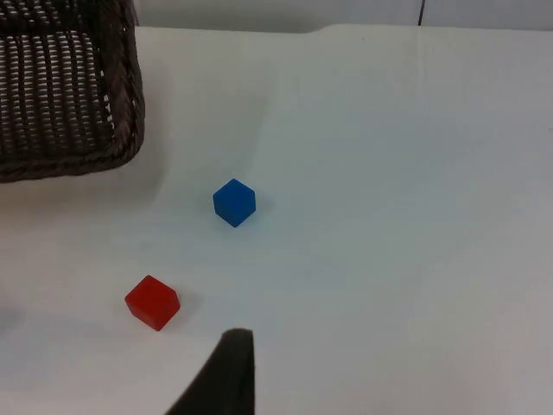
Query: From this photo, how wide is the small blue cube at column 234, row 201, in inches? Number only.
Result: 1.6
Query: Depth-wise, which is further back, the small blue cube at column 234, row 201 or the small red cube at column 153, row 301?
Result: small blue cube
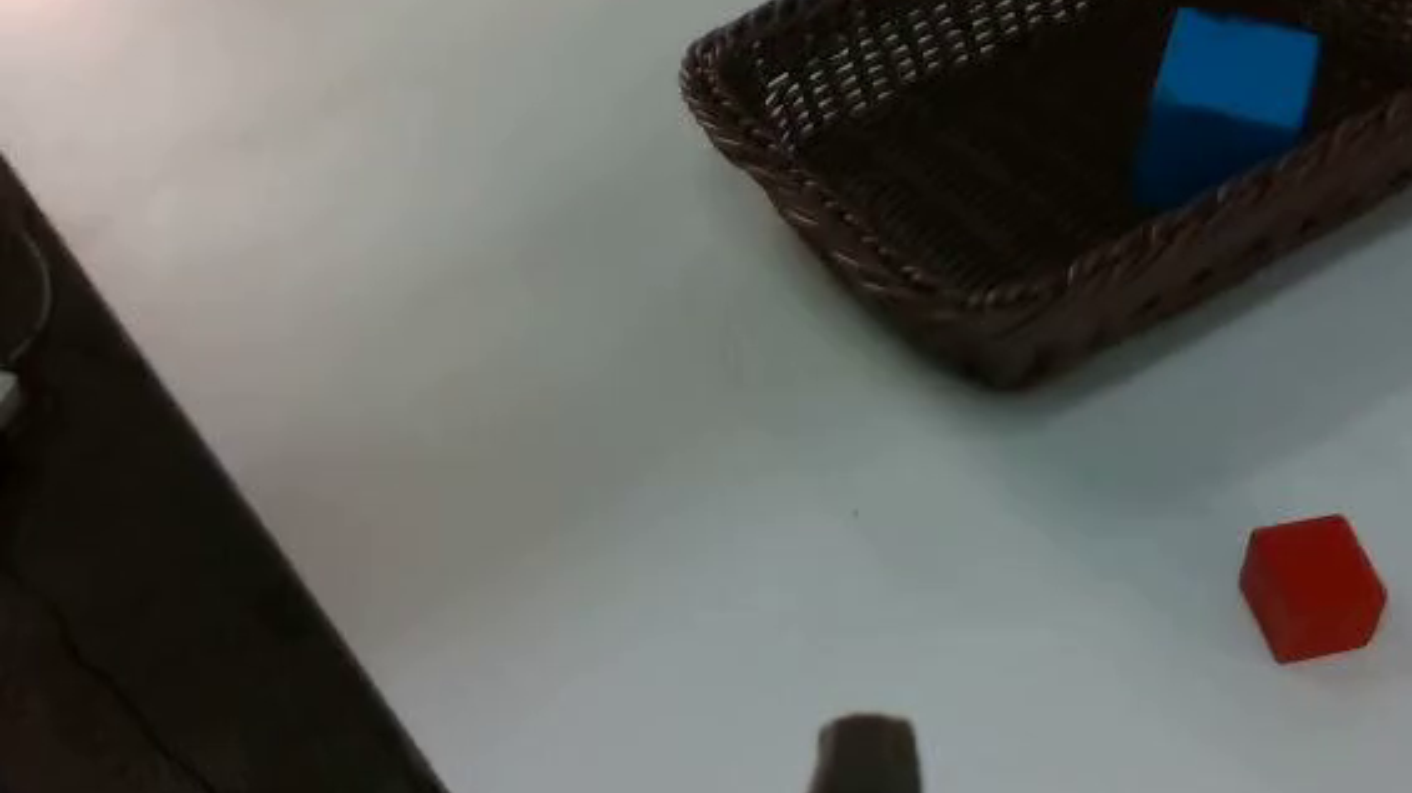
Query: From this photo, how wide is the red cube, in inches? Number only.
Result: 1.5
